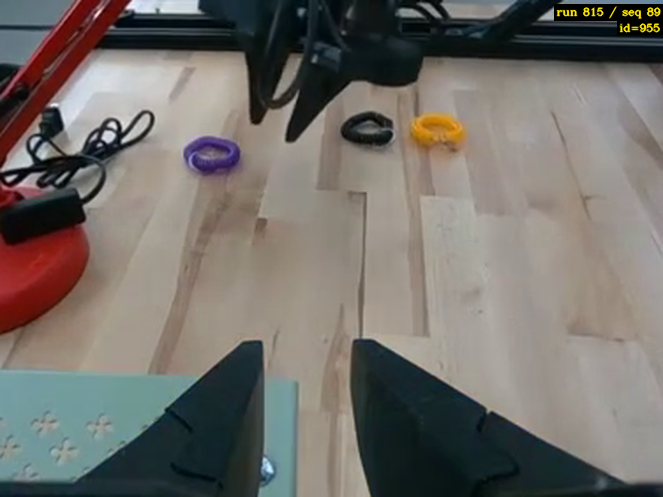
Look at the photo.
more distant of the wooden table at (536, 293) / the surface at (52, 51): The wooden table at (536, 293)
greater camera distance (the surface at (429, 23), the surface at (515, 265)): The surface at (429, 23)
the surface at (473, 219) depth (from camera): 475 millimetres
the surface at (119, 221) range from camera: 454 millimetres
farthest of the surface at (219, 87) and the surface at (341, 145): The surface at (219, 87)
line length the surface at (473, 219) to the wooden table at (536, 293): 86 millimetres
